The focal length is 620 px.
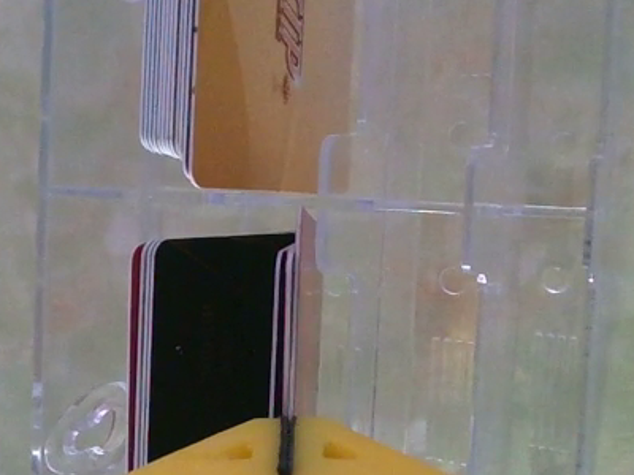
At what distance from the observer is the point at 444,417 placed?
18.7cm

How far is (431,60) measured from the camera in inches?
7.22

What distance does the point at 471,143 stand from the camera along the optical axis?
0.18m

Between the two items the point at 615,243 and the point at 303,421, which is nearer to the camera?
the point at 303,421

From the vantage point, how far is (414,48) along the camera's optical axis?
0.18 m

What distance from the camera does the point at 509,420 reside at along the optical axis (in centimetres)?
18.1

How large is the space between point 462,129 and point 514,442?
91 mm

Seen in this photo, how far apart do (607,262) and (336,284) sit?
76 millimetres

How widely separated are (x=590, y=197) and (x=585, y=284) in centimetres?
2.4

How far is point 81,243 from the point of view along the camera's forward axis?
0.23 metres

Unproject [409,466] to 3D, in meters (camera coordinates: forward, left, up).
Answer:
(0.076, -0.011, -0.028)

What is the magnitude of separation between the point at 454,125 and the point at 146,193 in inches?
4.22

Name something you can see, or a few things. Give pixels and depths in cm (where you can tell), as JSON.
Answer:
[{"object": "black card", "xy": [210, 333], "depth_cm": 11.7}, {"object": "clear plastic rack", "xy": [519, 160]}, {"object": "tan card", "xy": [265, 16]}, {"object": "thin pale card", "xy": [308, 317]}]

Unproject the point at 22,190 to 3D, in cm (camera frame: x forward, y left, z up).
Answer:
(23.6, 11.5, 1.8)

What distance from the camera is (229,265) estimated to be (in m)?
0.12

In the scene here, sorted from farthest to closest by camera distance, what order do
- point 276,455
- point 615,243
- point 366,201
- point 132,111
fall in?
point 132,111, point 366,201, point 615,243, point 276,455

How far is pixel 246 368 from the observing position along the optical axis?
0.384ft

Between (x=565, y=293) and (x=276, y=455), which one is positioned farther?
(x=565, y=293)
